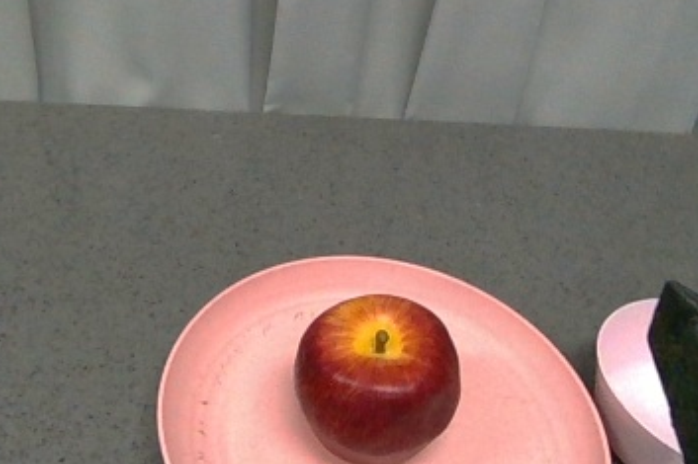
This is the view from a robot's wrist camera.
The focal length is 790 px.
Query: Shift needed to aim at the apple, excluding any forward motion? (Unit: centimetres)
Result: right: 5.3 cm; down: 19.7 cm
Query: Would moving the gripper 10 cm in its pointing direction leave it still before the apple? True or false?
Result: true
